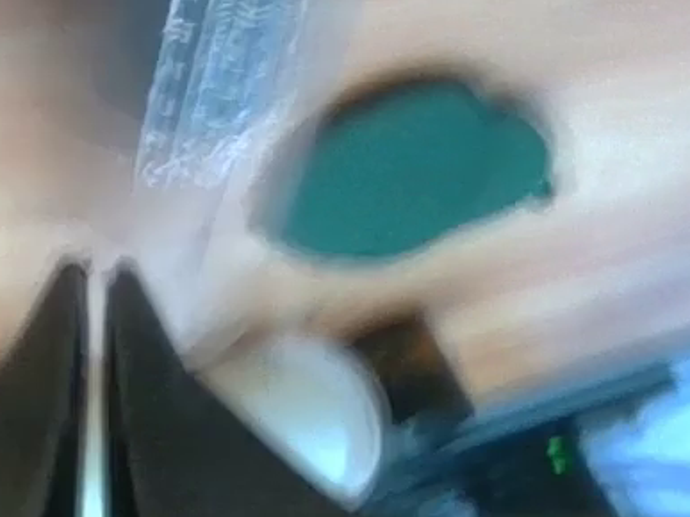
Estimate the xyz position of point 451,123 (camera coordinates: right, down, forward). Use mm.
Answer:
(20, -26, 230)

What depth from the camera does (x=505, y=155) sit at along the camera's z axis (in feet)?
0.832

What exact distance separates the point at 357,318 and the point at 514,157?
0.077 meters

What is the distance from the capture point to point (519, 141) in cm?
25.5

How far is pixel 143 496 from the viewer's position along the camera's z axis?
77 millimetres

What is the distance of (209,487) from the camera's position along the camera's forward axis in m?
0.080

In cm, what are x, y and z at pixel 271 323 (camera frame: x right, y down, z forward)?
(-1.9, 1.6, 29.0)

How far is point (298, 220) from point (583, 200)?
0.111 m

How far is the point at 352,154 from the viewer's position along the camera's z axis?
0.721ft

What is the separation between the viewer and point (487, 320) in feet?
1.233

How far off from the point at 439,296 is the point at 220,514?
25.9 cm

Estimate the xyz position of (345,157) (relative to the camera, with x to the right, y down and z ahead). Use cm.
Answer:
(-0.1, -1.9, 22.0)

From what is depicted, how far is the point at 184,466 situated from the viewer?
8.4 centimetres

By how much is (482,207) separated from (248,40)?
9.5cm

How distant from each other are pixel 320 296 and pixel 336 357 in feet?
0.109

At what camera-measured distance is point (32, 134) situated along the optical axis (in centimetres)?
17.2

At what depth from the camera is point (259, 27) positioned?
178mm
